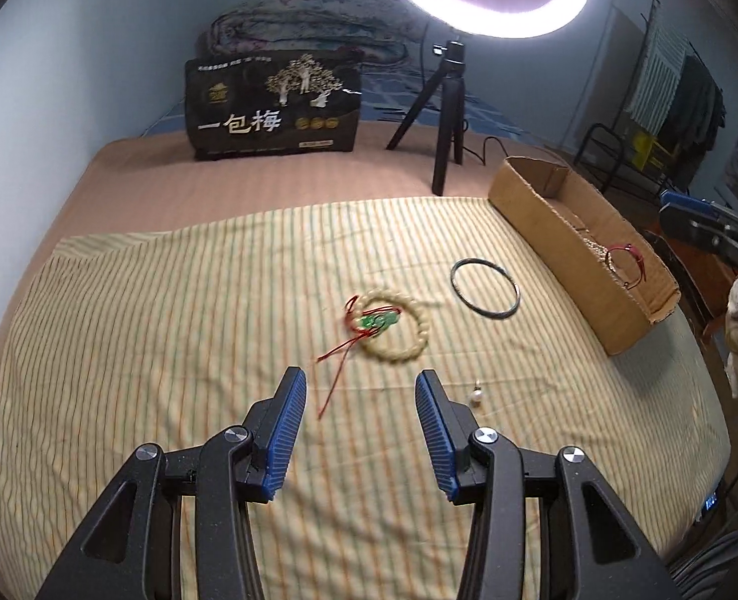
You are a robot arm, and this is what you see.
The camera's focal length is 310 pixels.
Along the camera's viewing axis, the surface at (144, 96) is forty-four centimetres out.
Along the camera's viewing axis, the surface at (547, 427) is nineteen centimetres out.
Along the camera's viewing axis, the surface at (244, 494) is six centimetres out.
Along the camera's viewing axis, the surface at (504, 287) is twenty-seven centimetres out.
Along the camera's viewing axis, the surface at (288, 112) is thirty-four centimetres out.
